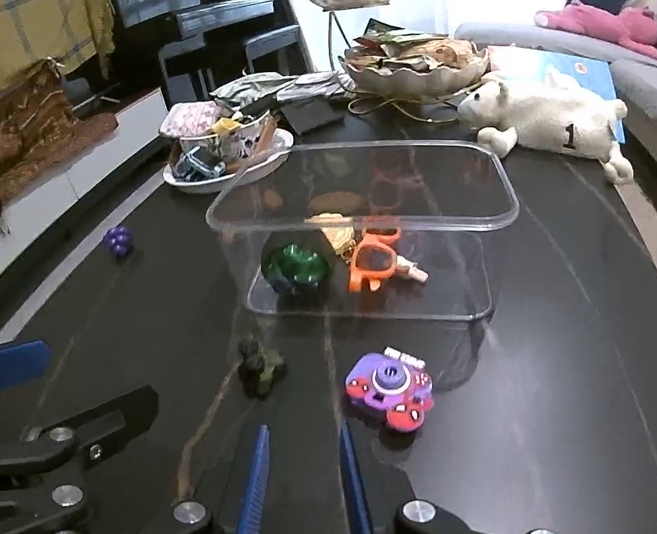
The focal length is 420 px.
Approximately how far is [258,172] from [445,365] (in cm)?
25.2

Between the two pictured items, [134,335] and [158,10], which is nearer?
[134,335]

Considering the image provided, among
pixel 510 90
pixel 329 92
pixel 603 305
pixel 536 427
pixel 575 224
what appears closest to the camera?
pixel 536 427

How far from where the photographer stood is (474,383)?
27.2 centimetres

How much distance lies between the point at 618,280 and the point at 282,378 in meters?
0.331

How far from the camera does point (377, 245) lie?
28.9cm

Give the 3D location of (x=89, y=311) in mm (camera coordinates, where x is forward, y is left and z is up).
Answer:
(399, 261, -43)

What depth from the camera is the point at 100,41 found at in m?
1.491

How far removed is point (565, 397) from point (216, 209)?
0.302 m

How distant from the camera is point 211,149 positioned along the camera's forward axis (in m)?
0.566

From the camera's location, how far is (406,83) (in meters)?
0.637

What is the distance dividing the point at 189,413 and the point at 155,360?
0.073 m

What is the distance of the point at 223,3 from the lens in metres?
1.815

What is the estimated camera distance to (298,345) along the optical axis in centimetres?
32.2

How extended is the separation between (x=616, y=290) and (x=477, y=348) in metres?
0.169

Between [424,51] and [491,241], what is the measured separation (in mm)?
540

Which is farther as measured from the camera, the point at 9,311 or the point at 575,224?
the point at 9,311

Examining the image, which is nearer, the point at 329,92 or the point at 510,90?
the point at 510,90

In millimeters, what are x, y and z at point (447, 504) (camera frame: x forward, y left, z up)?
(206, -72, -136)

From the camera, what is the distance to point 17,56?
1115mm

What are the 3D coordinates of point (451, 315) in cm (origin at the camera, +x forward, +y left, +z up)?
(32.3, -10.0, -3.8)

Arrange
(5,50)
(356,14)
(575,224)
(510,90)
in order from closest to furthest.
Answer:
(575,224), (510,90), (5,50), (356,14)

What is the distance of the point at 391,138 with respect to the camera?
2.112 feet
